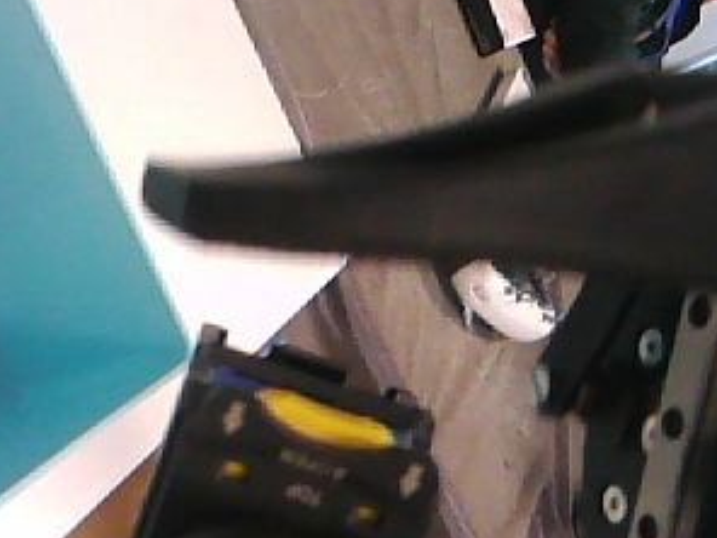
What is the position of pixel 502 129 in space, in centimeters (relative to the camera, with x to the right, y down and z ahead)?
(1.7, -1.7, 14.7)

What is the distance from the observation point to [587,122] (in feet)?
0.484

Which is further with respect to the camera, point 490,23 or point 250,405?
point 490,23

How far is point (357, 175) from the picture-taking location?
0.460 ft

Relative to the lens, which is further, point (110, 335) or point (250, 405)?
point (110, 335)

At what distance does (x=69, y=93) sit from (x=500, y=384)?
750mm

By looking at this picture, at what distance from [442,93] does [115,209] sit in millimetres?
821

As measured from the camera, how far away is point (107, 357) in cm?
56.0

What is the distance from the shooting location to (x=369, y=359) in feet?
3.337

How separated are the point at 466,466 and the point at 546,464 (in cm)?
21.1

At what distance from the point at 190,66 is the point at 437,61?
542 mm

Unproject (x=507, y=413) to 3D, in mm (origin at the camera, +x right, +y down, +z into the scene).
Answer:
(149, 145, 1203)

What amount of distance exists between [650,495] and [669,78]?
5.8 cm

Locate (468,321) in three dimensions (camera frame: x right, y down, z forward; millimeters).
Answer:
(108, 52, 1177)

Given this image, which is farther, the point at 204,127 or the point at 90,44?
the point at 204,127

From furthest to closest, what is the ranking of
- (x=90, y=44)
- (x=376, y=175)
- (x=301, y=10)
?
1. (x=301, y=10)
2. (x=90, y=44)
3. (x=376, y=175)

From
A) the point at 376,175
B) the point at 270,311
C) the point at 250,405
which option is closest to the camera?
the point at 250,405

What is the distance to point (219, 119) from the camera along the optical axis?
0.856 meters

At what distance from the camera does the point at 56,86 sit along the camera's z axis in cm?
53.6

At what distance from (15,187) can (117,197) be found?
0.055 m

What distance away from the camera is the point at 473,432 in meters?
1.108

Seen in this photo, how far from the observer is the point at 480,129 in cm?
14.6

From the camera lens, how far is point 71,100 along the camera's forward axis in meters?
0.535
